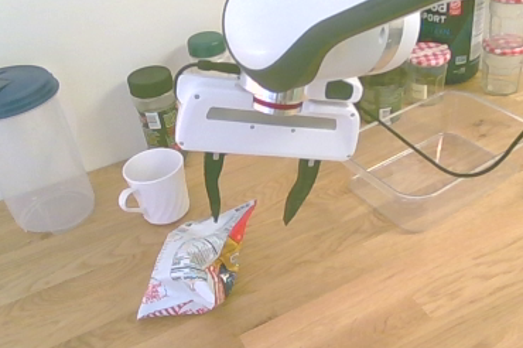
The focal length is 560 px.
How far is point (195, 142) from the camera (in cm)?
59.3
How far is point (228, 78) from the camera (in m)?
0.579
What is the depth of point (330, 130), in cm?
62.0
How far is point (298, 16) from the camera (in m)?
0.388
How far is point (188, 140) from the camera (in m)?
0.590
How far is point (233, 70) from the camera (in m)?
0.574
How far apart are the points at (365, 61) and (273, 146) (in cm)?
18.7
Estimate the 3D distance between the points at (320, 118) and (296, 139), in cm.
3.5
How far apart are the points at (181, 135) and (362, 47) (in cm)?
23.4
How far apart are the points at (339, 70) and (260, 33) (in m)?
0.076
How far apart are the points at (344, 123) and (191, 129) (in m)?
0.164
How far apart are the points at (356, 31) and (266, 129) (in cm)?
24.3
